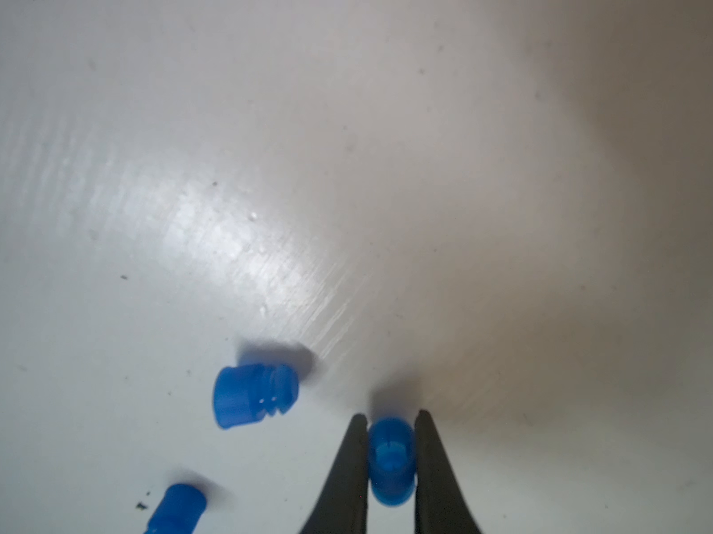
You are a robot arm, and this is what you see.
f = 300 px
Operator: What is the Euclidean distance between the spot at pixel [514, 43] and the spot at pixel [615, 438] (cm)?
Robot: Around 12.6 centimeters
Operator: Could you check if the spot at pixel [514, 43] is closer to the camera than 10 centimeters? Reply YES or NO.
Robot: YES
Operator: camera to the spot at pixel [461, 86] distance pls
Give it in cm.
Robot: Around 7.0 centimeters
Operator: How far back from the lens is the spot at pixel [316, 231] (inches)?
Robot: Around 3.3 inches
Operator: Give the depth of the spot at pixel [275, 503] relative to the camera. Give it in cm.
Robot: Around 12.2 centimeters
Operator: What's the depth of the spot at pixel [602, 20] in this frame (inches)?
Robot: Around 2.5 inches
